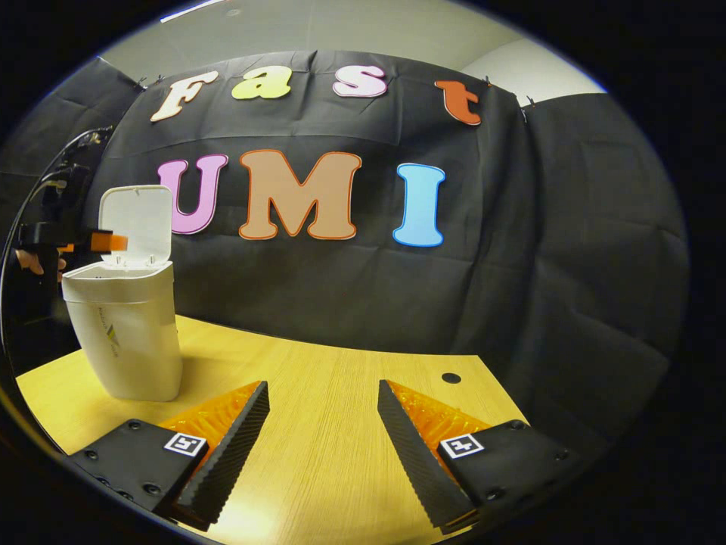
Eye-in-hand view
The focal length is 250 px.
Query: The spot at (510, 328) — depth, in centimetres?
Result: 75.9
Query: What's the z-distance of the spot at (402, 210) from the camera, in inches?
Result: 27.1
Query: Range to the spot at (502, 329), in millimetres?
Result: 758
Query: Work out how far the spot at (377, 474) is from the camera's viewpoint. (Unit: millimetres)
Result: 241
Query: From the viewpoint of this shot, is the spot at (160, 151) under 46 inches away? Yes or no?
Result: yes
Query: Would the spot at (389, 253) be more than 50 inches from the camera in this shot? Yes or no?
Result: no
